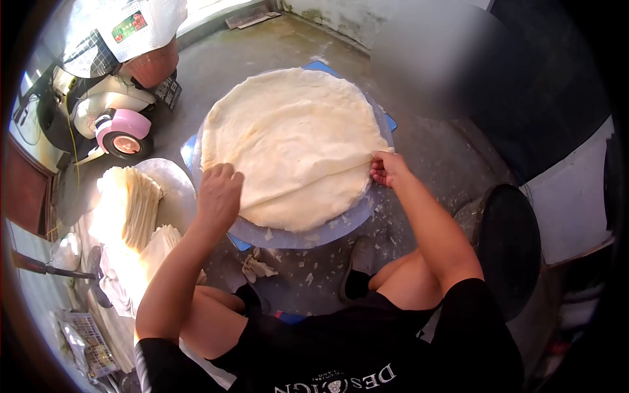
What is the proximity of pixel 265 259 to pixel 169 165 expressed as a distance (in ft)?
1.673

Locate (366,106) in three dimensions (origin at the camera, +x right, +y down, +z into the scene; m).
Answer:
(0.161, -0.243, 0.567)

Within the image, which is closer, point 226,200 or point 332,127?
point 226,200

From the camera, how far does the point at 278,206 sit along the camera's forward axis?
0.472m

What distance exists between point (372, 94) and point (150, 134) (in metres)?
1.255

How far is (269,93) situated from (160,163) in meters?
0.474

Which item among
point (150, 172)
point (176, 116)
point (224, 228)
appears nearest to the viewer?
point (224, 228)

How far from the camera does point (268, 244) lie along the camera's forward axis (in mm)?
471

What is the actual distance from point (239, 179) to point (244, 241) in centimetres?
18.2

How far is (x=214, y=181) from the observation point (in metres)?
0.334

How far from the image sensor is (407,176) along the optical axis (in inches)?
15.64

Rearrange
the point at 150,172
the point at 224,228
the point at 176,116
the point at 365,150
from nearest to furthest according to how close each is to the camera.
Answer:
the point at 224,228 < the point at 365,150 < the point at 150,172 < the point at 176,116

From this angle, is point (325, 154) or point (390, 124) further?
point (390, 124)

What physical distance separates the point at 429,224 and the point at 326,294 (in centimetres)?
55.8

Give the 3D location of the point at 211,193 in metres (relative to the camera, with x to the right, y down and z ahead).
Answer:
(-0.180, 0.013, 0.323)

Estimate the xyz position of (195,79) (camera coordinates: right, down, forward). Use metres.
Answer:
(-0.825, -0.744, 1.096)

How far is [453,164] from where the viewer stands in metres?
0.960

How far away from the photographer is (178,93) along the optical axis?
0.953 m

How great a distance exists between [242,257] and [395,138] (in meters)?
0.923

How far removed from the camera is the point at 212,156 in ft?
1.607

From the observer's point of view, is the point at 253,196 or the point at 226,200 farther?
the point at 253,196

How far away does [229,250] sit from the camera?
0.742 metres

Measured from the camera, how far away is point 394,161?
0.443 meters
